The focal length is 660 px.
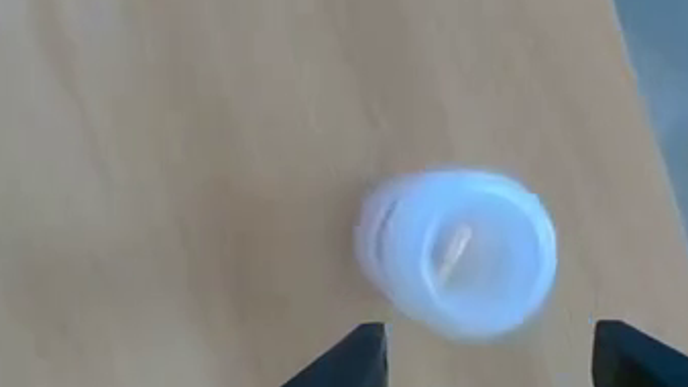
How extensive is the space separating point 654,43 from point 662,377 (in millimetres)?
1329

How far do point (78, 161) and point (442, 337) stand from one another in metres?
0.102

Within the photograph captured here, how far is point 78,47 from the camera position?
0.168 metres

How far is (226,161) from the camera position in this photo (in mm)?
172

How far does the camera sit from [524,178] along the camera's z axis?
0.597 ft

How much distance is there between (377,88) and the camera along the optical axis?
0.579 feet

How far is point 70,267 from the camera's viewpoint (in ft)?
0.556

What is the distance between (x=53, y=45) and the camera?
0.168m

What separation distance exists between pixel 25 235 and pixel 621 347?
0.140m

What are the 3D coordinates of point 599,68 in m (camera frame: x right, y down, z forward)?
(0.074, -0.036, 0.184)

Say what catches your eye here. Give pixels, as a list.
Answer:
- white-capped bottle [456, 251]

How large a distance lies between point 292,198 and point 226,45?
0.041 metres

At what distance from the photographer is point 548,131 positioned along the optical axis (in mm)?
182

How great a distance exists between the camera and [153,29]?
17.0 cm

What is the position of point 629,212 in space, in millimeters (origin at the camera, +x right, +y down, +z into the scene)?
(85, 6, 186)
